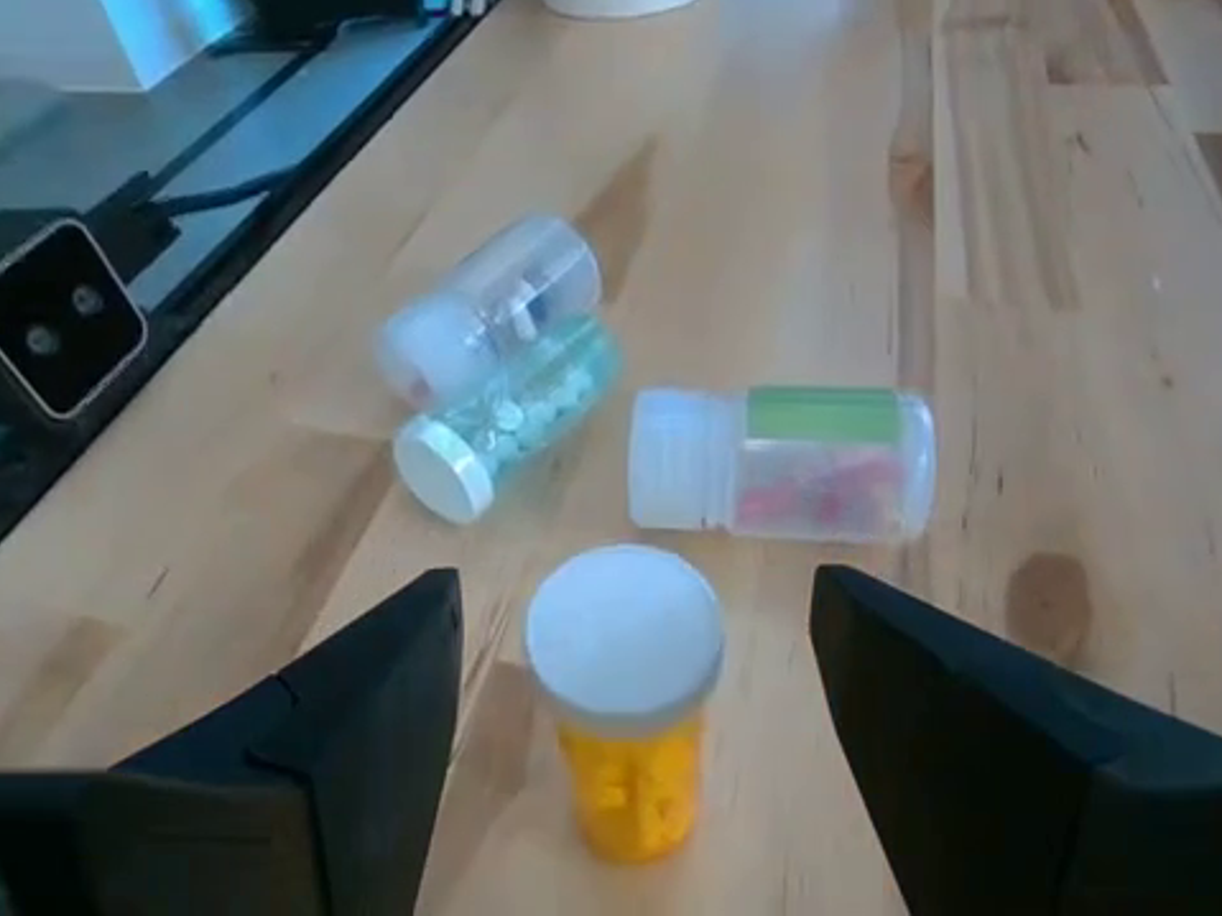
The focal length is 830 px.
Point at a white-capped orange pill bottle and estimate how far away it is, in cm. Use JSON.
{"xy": [626, 636], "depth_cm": 10.5}
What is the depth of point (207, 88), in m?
2.63
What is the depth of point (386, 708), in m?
0.07
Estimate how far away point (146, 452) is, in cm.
22.9
